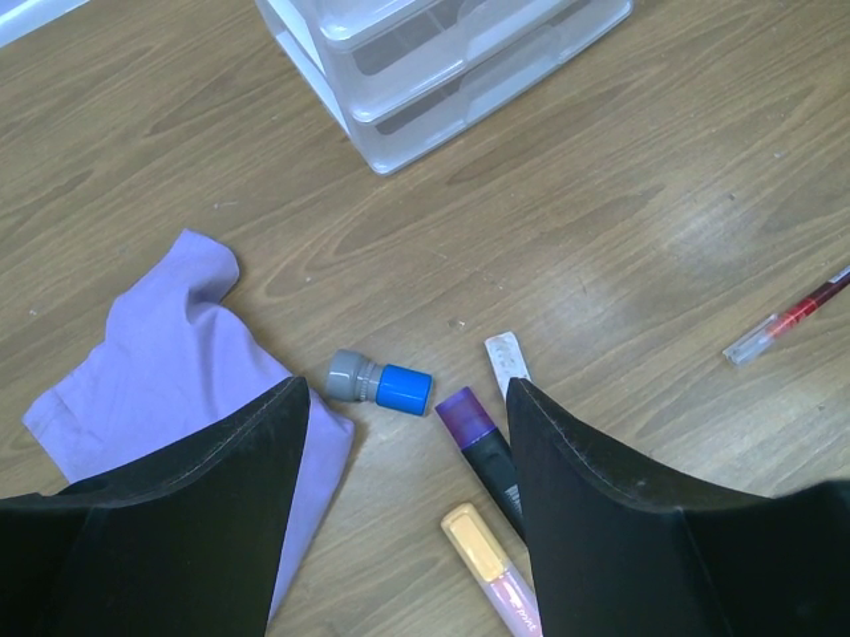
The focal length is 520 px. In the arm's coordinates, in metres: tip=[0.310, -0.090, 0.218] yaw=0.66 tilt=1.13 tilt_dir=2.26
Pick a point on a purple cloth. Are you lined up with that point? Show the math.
Purple cloth: pixel (178, 364)
Where the gripper would land if it went straight down: (442, 429)
Offset right in the image ≈ -0.159 m
Offset up in the image ≈ 0.038 m
Image right, in the arm's axes = (cos(yaw), sin(yaw)) = (cos(0.66), sin(0.66)) = (0.790, 0.613)
Image up, in the arm's axes = (-sin(yaw), cos(yaw)) = (-0.613, 0.790)
Move = offset right × image right + offset up × image up = -0.159 × (0.790, 0.613) + 0.038 × (-0.613, 0.790) = (-0.149, -0.067) m
Target = tip + move = (0.310, -0.090) + (-0.149, -0.067) = (0.161, -0.157) m
Distance to move = √((-0.149)² + (-0.067)²) = 0.163 m
Lined up (within 0.02 m)? 0.163 ≥ 0.02, so no
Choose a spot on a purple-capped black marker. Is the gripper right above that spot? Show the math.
Purple-capped black marker: pixel (476, 434)
Where the gripper would land if it went straight down: (442, 429)
Offset right in the image ≈ 0.022 m
Offset up in the image ≈ -0.003 m
Image right, in the arm's axes = (cos(yaw), sin(yaw)) = (cos(0.66), sin(0.66)) = (0.790, 0.613)
Image up, in the arm's axes = (-sin(yaw), cos(yaw)) = (-0.613, 0.790)
Move = offset right × image right + offset up × image up = 0.022 × (0.790, 0.613) + (-0.003) × (-0.613, 0.790) = (0.019, 0.011) m
Target = tip + move = (0.310, -0.090) + (0.019, 0.011) = (0.329, -0.079) m
Distance to move = √(0.019² + 0.011²) = 0.022 m
Lined up (within 0.02 m)? 0.022 ≥ 0.02, so no
